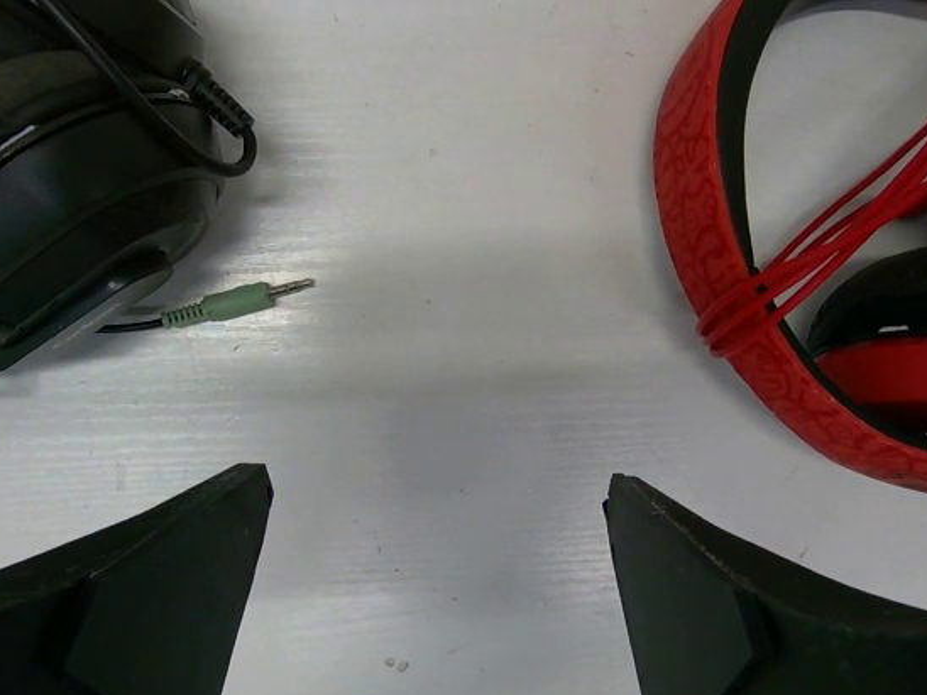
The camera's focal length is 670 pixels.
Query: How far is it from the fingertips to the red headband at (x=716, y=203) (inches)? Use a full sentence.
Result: The red headband at (x=716, y=203) is located 4.4 in from the end effector's fingertips.
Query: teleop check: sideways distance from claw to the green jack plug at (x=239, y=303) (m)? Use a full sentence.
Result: Measured left/right from the fingertips, the green jack plug at (x=239, y=303) sits 0.064 m to the left.
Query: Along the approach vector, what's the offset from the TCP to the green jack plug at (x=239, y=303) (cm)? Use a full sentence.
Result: The green jack plug at (x=239, y=303) lies ahead of the gripper tips, along the gripper axis, by 7.6 cm.
